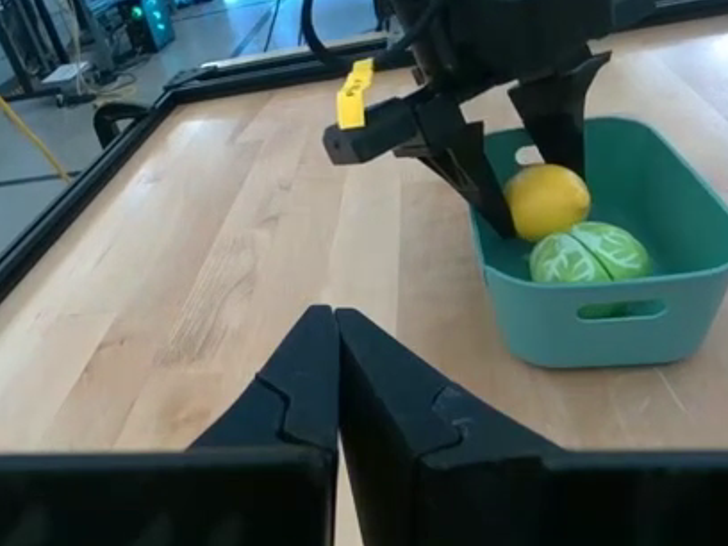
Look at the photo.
direct distance the teal tupperware at (621, 322)–the yellow lemon at (548, 198)	8.0 cm
estimated width of the yellow lemon	4.0 cm
sensor-to-yellow lemon distance	29.9 cm
